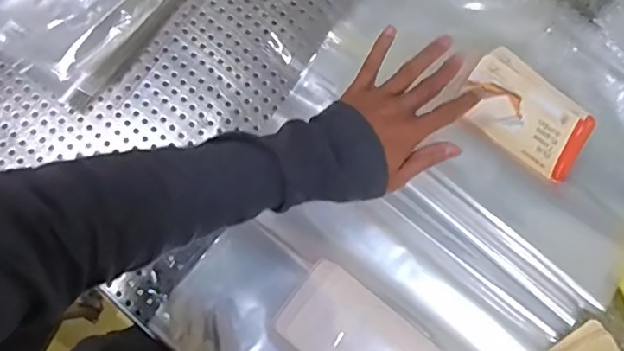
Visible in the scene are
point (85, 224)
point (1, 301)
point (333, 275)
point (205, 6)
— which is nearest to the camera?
point (1, 301)

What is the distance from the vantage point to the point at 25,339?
0.973 ft

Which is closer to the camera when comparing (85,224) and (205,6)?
(85,224)

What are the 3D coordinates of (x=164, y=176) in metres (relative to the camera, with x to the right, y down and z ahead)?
(-0.096, 0.000, 0.368)

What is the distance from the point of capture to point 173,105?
59.0 centimetres

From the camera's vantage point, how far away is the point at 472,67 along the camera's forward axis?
0.58 m

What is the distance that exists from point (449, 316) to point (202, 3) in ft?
1.36

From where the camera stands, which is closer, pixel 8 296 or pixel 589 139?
pixel 8 296

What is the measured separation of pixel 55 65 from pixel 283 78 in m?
0.23

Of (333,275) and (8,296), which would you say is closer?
(8,296)

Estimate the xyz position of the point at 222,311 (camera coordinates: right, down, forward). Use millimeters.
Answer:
(-85, 127, 544)

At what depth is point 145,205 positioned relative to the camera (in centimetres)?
36.1

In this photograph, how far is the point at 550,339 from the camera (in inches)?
22.12

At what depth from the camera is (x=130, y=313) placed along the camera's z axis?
54.9 cm

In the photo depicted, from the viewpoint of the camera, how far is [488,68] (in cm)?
58.0

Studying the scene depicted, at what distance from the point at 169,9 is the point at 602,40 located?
1.526ft

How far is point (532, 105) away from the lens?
0.58m

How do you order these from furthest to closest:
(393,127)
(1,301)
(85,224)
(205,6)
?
(205,6)
(393,127)
(85,224)
(1,301)

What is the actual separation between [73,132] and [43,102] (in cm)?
4.4

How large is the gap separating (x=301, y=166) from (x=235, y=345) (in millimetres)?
211

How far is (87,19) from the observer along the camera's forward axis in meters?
0.56

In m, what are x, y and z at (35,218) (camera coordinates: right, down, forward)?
(-0.157, 0.023, 0.321)

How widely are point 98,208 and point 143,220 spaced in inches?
1.31
